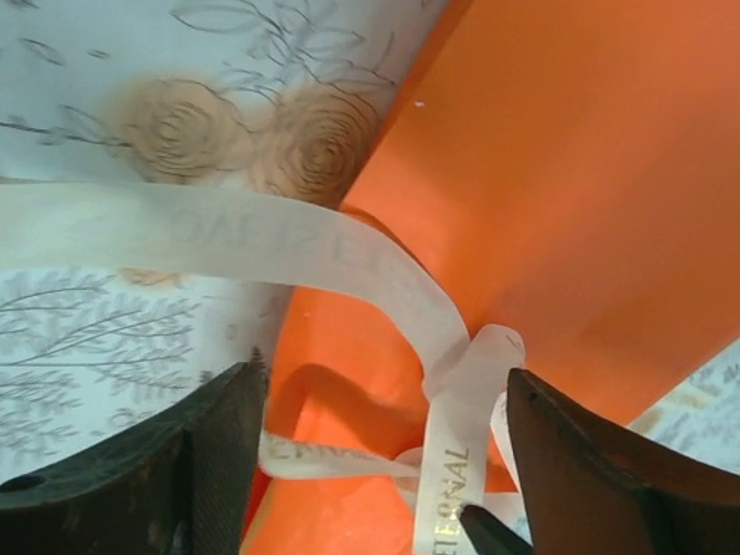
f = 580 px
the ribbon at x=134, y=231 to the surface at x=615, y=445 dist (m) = 0.13
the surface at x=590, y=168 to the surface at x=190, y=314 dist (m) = 0.14
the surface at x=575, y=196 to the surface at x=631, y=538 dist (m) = 0.15
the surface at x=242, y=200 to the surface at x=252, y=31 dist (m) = 0.05
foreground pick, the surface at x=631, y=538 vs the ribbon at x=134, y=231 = surface at x=631, y=538
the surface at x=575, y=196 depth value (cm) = 20
